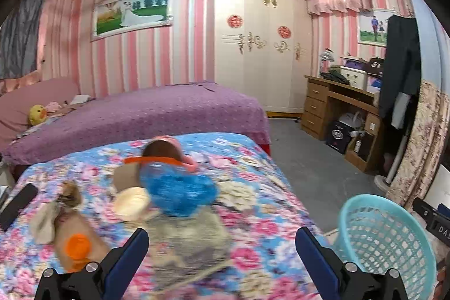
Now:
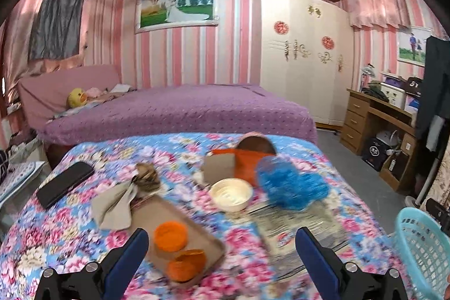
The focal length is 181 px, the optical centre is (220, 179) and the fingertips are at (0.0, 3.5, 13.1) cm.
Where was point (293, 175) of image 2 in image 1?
[169, 181]
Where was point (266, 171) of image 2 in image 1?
[146, 178]
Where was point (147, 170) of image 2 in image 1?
[68, 188]
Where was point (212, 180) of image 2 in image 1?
[121, 190]
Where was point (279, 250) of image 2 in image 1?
[158, 260]
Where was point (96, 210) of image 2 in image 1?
[33, 228]
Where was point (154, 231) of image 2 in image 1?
[67, 242]
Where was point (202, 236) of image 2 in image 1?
[101, 245]
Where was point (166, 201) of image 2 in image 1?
[81, 214]
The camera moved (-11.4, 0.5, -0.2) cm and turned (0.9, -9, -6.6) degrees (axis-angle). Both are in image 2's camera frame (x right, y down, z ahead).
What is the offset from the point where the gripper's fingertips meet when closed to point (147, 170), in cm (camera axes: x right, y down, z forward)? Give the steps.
Same point in image 1: (68, 188)
Lens distortion: too large to triangulate
Estimated depth ≈ 28.0 cm
Right of the camera ≈ -12.0 cm
Down from the camera ≈ -1.5 cm
From the fingertips = (right, down, depth) - fingertips = (-12.0, -1.5, 28.0) - (0.0, 3.5, 13.1) = (-12.0, -5.0, 14.9) cm
Between the fingers? no
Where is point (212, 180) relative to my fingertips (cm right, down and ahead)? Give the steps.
Same point in image 1: (121, 190)
Lens distortion: too large to triangulate
Estimated depth ≈ 30.2 cm
Right of the camera = (x - centre x) * depth / focal length = (212 - 220) * 30.2 / 181 = -1.3 cm
Down from the camera = (y - centre y) * depth / focal length = (180 - 179) * 30.2 / 181 = 0.2 cm
From the fingertips = (right, down, depth) - fingertips = (-1.3, 0.2, 30.2) - (0.0, 3.5, 13.1) = (-1.3, -3.3, 17.1) cm
Between the fingers? no
